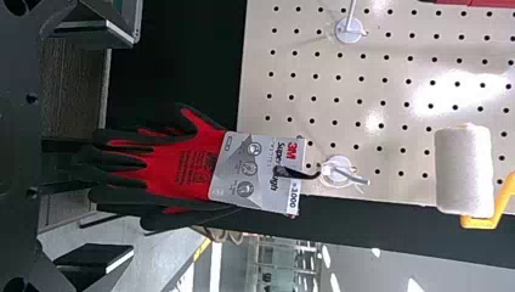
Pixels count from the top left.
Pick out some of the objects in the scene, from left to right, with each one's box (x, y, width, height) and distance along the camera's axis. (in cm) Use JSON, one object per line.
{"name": "red and black glove", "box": [83, 103, 154, 125], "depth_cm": 26.7}
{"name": "white pegboard", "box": [238, 0, 277, 206], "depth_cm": 33.4}
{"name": "metal pegboard hook", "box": [319, 156, 51, 37], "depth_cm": 33.5}
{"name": "metal pegboard hook", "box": [335, 0, 33, 44], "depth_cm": 33.4}
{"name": "white paint roller", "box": [435, 123, 59, 95], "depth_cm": 23.2}

